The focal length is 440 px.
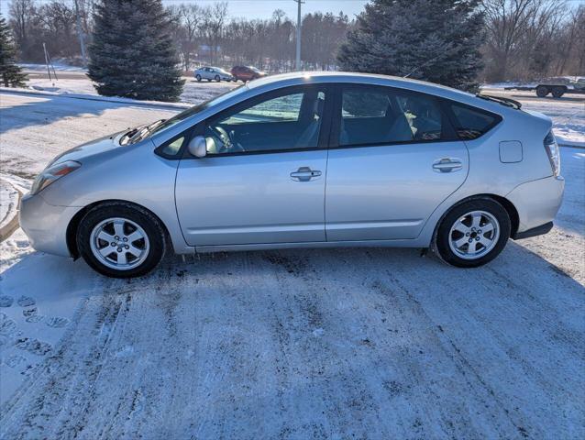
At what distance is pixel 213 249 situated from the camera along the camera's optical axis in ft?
12.3

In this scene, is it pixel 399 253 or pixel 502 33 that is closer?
pixel 399 253

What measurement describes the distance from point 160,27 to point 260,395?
19.9m

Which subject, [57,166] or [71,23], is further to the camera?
[71,23]

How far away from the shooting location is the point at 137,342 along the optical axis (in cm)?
291

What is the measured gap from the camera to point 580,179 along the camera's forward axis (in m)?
7.05

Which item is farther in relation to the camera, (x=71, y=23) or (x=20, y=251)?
(x=71, y=23)

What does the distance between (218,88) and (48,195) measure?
2809 cm

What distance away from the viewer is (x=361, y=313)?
3.29 m

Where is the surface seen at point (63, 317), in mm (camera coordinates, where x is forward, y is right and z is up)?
(3133, -1637, -699)

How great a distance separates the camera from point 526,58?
54594 millimetres

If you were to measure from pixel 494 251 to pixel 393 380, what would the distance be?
6.37 feet

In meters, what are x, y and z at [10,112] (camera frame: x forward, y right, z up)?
(12.34, -7.95, 3.04)

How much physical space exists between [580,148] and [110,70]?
17.4 metres

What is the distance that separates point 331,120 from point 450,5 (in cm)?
1370

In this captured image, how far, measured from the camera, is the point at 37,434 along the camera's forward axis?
7.15ft

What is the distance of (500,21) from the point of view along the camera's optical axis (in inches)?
2249

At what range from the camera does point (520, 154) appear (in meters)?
3.78

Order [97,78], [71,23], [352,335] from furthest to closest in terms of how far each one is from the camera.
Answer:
[71,23]
[97,78]
[352,335]

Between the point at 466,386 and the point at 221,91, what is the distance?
88.6 feet

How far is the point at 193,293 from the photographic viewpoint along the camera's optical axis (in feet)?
11.5

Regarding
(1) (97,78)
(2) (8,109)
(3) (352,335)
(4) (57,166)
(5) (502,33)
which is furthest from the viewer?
(5) (502,33)

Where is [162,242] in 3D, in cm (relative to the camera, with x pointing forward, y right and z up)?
(363, -108, -19)
